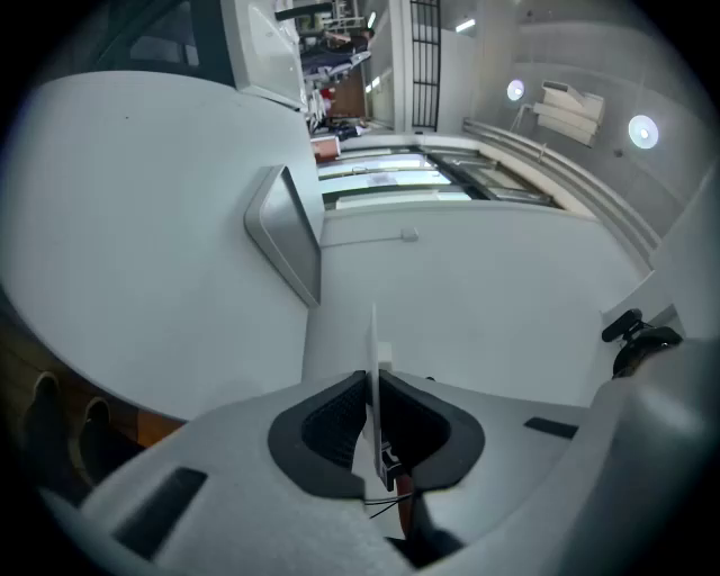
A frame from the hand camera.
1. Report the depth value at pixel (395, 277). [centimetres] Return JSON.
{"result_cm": 82.0}
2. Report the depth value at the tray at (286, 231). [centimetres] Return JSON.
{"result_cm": 41.5}
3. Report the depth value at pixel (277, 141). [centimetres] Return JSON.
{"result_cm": 39.8}
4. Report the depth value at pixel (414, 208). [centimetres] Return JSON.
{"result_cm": 110.3}
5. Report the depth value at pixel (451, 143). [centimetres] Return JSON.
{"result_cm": 299.9}
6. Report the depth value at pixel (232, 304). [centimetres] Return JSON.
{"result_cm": 23.4}
